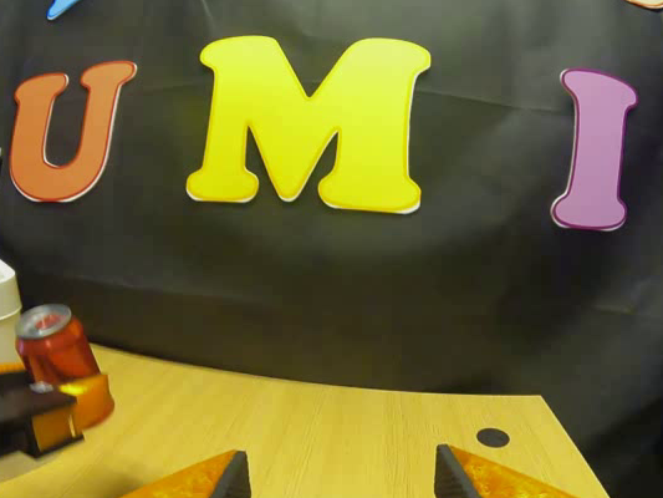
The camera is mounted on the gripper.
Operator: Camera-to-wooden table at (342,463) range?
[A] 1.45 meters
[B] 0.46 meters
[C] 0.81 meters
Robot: B
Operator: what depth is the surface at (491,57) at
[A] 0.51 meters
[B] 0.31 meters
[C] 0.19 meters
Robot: A
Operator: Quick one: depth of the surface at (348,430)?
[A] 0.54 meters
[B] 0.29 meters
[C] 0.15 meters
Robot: A
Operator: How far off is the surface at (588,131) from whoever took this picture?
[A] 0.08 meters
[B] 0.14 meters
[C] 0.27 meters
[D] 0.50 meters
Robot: D
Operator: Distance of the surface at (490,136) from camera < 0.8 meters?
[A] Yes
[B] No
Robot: A
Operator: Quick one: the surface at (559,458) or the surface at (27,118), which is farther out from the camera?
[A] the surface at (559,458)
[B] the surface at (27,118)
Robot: B
